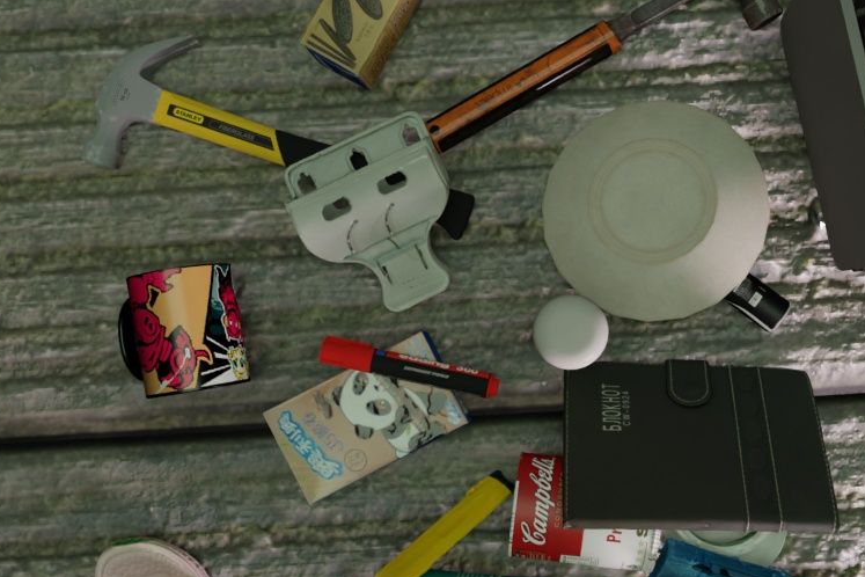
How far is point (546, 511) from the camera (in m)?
0.824
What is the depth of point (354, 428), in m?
0.874
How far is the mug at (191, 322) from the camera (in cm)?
87.4
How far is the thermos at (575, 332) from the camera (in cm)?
79.6
